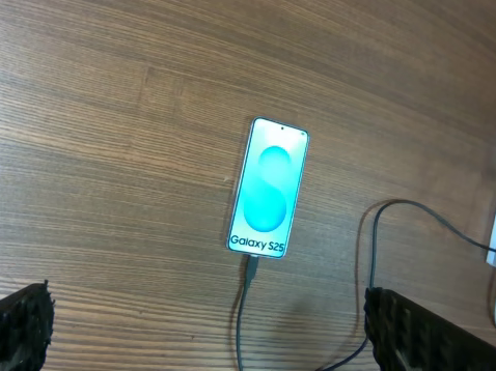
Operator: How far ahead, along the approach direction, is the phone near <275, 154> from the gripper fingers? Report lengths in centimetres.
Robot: 27.5 centimetres
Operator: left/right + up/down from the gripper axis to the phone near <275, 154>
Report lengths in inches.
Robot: 2.6 inches right, then 2.4 inches down
